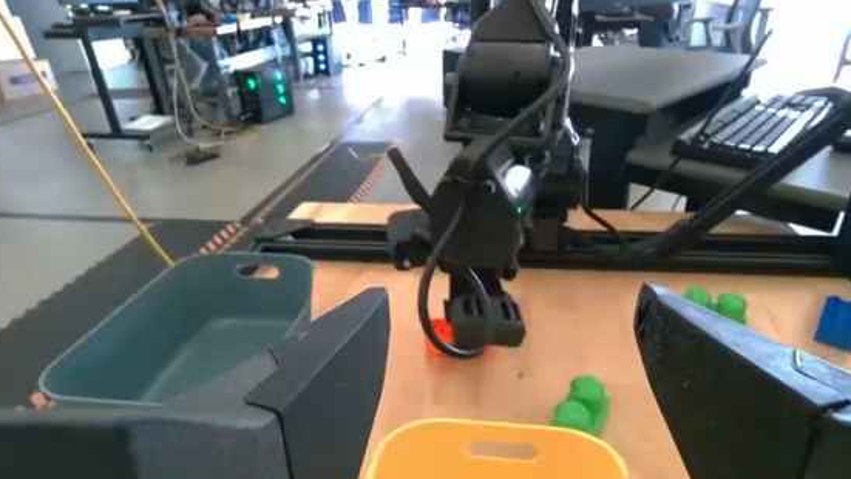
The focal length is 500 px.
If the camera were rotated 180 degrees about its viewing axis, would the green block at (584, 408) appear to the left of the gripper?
yes
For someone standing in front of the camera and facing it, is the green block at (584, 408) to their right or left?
left
